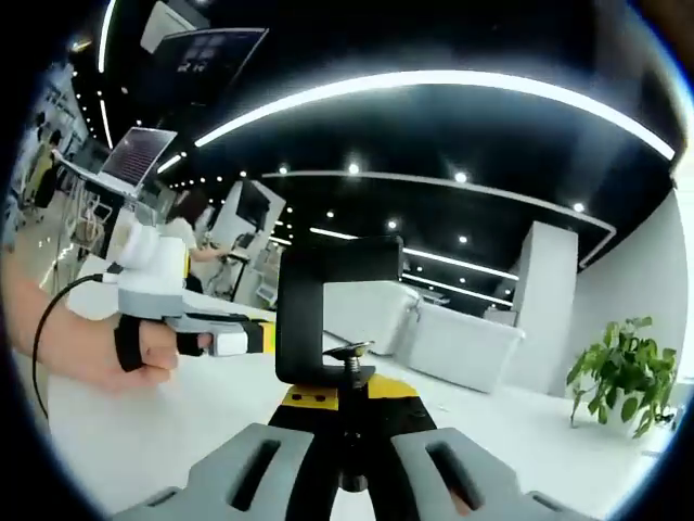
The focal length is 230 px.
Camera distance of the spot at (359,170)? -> Maybe 11.2 ft.
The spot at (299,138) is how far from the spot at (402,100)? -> My estimate is 6.2 ft.
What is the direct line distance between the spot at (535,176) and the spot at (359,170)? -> roughly 8.4 ft
